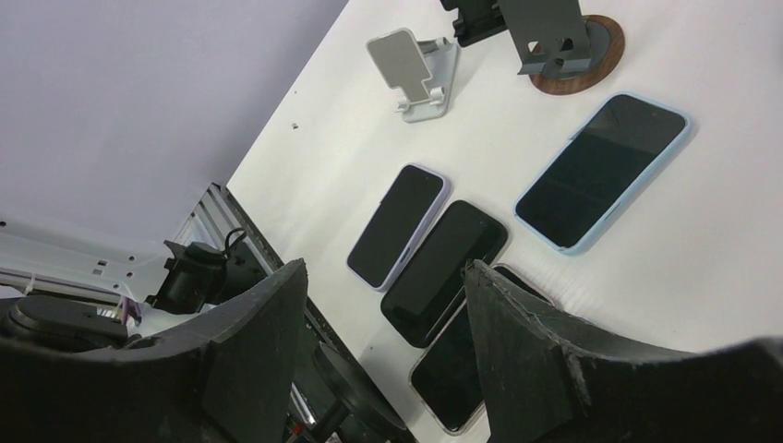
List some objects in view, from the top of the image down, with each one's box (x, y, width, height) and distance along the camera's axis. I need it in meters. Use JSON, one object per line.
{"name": "white phone stand", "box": [367, 29, 92, 94], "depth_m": 0.466}
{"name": "light blue cased smartphone", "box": [514, 92, 178, 163], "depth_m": 0.347}
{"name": "black smartphone", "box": [347, 164, 103, 128], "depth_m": 0.459}
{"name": "black smartphone", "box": [381, 200, 127, 148], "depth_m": 0.409}
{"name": "black smartphone", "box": [410, 305, 73, 129], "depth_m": 0.367}

